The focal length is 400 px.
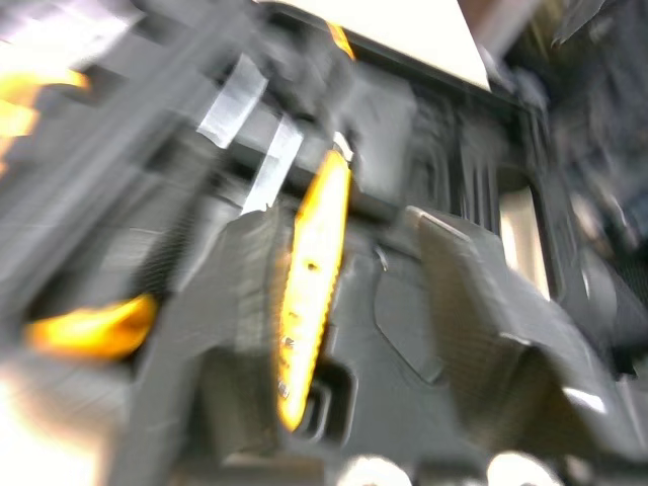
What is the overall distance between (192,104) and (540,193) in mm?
187

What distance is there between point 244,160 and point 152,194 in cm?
4.3

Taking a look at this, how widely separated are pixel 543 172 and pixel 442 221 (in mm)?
184

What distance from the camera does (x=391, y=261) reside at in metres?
0.160

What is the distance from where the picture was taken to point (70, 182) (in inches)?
4.96

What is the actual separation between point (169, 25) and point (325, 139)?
4.13 inches

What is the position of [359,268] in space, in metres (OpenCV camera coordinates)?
(0.013, 0.010, 0.153)

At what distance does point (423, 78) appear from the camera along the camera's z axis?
0.822 ft

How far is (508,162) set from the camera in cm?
22.8

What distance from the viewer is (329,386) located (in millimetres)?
122

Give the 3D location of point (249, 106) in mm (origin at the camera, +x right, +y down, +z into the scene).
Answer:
(-35, -63, 185)

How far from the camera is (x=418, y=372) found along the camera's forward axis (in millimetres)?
131

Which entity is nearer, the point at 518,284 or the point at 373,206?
the point at 518,284

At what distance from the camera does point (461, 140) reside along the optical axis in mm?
230

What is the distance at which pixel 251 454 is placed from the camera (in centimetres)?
6.7

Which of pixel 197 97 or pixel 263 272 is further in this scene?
pixel 197 97

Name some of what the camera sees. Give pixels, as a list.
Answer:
- yellow tester pen (312, 274)

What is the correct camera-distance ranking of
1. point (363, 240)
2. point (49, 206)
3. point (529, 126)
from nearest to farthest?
point (49, 206)
point (363, 240)
point (529, 126)
